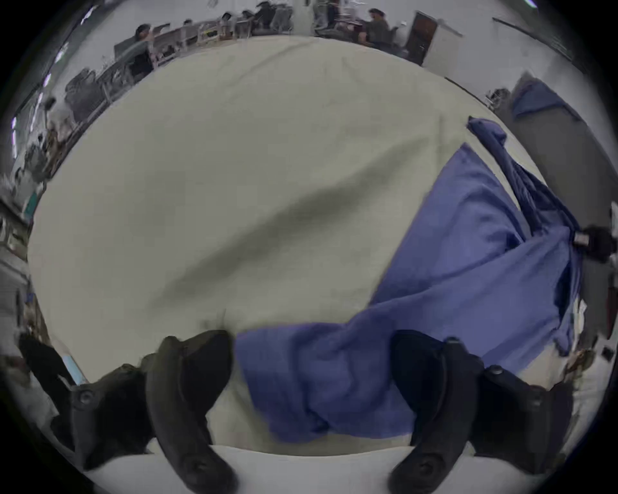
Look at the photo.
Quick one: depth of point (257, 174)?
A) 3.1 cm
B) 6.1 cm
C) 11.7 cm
C
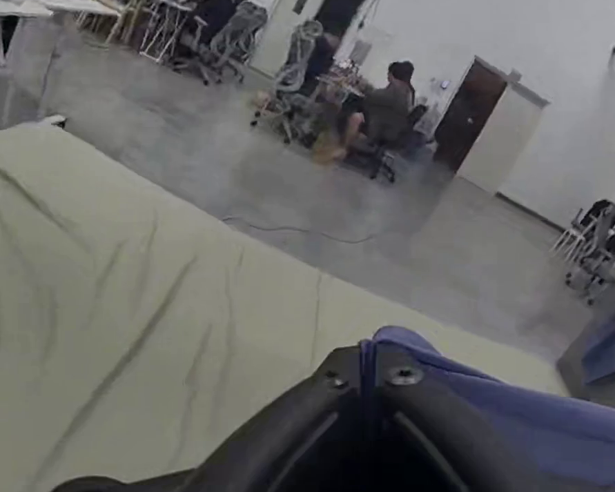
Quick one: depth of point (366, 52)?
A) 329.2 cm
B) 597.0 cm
B
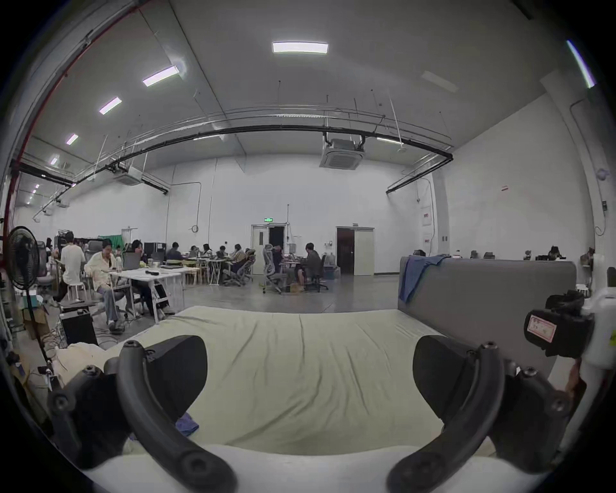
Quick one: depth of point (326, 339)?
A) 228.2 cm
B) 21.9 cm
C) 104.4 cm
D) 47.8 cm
C
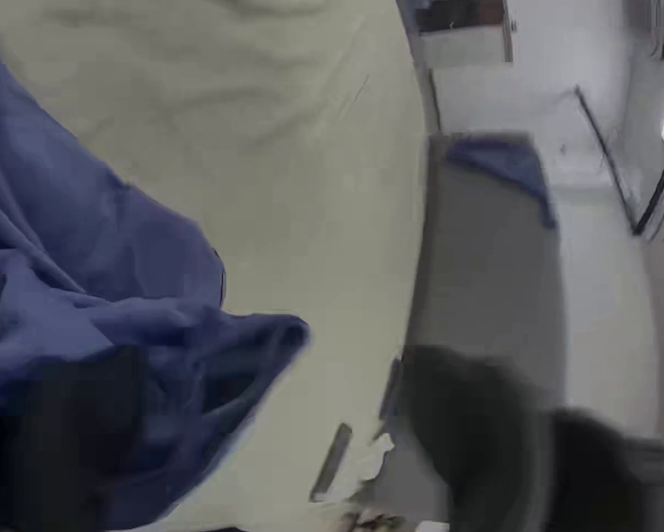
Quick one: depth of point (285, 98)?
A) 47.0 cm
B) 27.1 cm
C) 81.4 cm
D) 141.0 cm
B
